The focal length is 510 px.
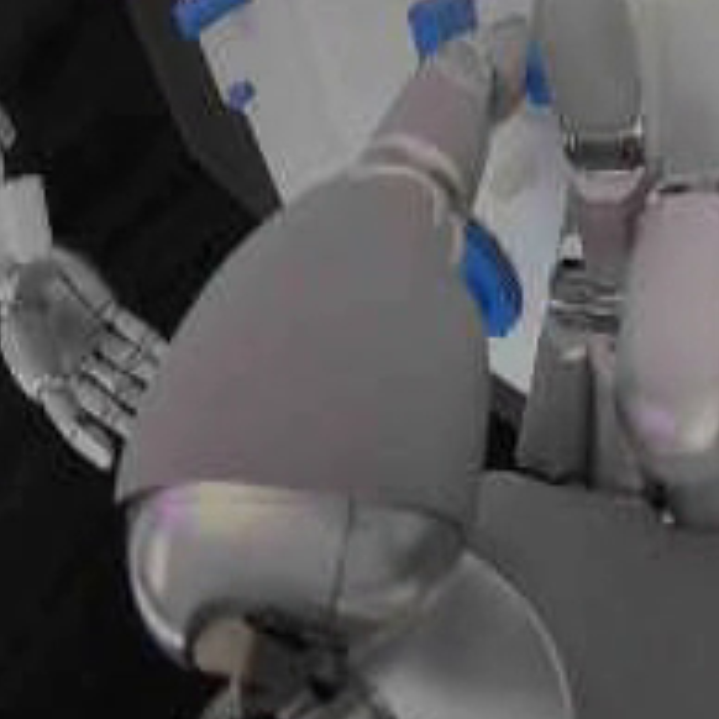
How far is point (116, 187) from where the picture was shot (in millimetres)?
1200

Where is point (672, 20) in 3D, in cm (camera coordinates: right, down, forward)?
(7.1, -6.1, 8.7)

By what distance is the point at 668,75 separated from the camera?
9.5 centimetres

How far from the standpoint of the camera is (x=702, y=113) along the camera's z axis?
96mm

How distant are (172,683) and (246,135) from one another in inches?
28.17

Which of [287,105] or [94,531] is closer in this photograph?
[287,105]

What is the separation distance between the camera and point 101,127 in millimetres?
1110

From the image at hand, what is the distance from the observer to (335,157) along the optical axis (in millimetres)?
278

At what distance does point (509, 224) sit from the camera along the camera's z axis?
0.187 metres

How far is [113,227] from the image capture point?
1.241m

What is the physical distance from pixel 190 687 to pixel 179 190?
969 mm

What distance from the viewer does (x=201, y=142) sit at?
606 millimetres

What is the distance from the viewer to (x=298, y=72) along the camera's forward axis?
244mm

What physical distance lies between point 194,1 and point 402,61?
111mm

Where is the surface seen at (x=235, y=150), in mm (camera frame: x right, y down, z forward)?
(-129, -158, 479)

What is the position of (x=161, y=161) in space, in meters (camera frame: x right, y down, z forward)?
(-0.532, -0.379, 1.241)

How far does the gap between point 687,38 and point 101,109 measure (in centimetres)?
128.7

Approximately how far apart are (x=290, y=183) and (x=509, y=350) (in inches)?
8.12

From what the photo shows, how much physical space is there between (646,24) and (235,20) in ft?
0.785
